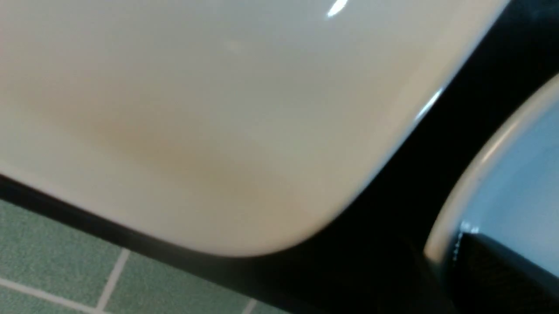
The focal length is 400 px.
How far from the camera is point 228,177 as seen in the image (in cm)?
11.2

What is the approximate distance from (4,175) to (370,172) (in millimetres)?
99

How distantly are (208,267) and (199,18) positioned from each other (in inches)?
2.89

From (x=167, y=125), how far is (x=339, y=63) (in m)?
0.049

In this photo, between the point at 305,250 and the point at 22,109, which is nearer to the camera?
the point at 22,109

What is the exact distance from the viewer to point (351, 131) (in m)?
0.111

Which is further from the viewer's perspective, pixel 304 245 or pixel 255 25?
pixel 304 245

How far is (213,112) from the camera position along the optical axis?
0.349 feet

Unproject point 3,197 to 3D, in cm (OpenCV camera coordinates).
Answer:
(-7.8, 0.9, 10.8)

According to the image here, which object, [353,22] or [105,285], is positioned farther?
[105,285]

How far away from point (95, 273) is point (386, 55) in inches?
4.29

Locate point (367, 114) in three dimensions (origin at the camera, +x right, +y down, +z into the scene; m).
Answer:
(0.022, -0.014, 0.110)

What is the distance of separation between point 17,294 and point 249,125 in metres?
0.093

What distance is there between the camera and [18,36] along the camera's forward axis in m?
0.095

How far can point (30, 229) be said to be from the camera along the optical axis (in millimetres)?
118

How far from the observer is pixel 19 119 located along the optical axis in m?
0.101

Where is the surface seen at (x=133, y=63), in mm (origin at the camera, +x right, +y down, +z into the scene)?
(-39, -26, 101)

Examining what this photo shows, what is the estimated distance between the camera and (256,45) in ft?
0.335

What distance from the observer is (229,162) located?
0.111m

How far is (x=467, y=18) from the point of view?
0.105m

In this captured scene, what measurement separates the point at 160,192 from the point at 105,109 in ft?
0.085
